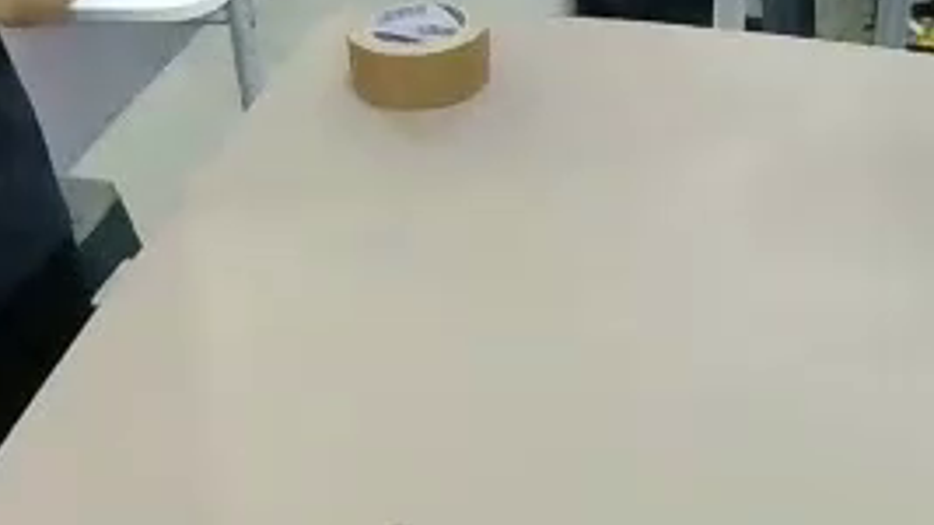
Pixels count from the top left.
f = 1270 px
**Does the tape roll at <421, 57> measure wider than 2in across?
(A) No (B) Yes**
B

